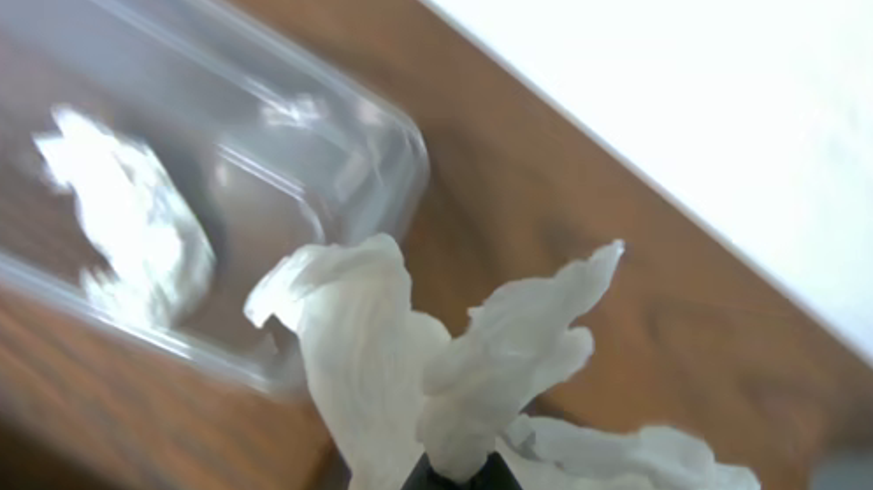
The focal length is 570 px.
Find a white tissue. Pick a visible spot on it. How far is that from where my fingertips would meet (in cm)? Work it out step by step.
Where the fingertips would meet: at (450, 480), depth ≈ 9.5 cm
White tissue: at (141, 225), depth ≈ 27.9 cm
Forward = object depth - fingertip depth = 27.9 - 9.5 = 18.4 cm
Right of the fingertips ≈ -15.4 cm
Down from the fingertips ≈ -6.0 cm
Distance = √(forward² + right² + down²) = √(18.4² + (-15.4)² + (-6.0)²) = 24.7 cm
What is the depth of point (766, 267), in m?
0.476
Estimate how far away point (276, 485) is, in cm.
27.8
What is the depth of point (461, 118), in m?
0.388
